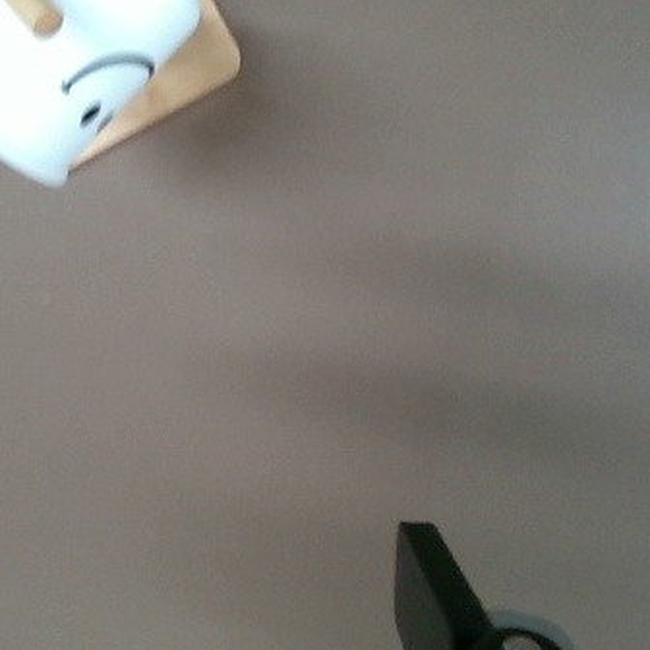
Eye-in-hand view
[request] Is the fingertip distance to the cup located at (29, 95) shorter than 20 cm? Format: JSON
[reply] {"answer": true}
